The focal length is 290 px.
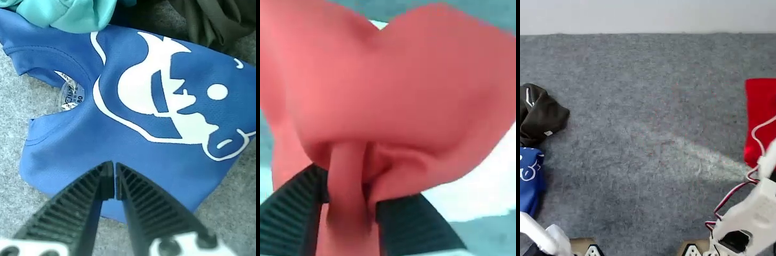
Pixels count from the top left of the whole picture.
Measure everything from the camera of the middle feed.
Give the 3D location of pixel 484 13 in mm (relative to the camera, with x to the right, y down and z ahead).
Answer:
(82, -97, 252)

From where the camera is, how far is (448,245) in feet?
0.284

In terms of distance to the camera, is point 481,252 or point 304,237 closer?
point 304,237

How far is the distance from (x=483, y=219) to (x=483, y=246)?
27 mm

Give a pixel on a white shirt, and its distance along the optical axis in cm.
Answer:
(493, 178), 25.7 cm

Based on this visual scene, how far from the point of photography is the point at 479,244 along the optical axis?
29.0 centimetres

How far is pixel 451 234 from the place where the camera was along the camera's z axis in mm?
91

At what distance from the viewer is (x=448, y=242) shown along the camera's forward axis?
0.088m

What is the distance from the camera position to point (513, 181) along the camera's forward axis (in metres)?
0.258

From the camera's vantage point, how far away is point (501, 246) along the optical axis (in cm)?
29.4

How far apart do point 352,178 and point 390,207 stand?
1.9 centimetres

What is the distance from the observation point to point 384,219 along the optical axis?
3.85 inches

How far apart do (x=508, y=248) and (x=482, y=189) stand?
8.2cm

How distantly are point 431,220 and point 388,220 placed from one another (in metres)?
0.014

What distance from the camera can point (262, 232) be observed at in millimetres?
84

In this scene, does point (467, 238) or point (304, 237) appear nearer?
point (304, 237)

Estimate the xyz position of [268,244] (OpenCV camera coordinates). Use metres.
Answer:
(-0.033, 0.032, 0.081)
